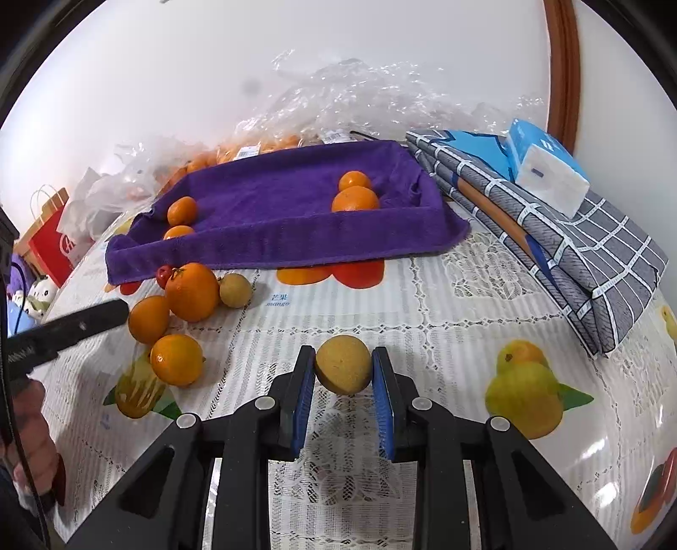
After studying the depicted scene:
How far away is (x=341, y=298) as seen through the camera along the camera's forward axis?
0.577ft

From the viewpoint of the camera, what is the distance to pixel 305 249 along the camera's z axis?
0.191 metres

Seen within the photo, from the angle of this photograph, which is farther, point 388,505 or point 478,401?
point 478,401

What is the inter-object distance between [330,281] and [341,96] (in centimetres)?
38.1

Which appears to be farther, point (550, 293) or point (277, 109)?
point (277, 109)

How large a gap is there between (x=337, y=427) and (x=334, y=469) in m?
0.022

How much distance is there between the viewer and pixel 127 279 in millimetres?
213

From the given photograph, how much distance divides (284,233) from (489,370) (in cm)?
16.4

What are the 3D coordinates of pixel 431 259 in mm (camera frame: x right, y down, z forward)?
(68, -22, 192)

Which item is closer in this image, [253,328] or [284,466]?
[284,466]

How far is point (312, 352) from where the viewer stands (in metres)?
0.112

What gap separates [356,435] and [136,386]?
0.503ft

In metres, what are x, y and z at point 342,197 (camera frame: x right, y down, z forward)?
(-0.001, -0.075, 0.207)

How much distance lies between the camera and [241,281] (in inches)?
6.77

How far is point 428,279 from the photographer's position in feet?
0.588

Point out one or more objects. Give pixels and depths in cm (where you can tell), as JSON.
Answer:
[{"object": "lace-patterned cloth", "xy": [466, 322]}, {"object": "small yellow-brown fruit", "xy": [344, 369], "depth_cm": 10.4}, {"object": "tan round fruit", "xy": [236, 290], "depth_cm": 16.8}, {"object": "purple towel", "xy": [288, 212]}]

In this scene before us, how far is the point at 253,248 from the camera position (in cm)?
19.2

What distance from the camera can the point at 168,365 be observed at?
119mm
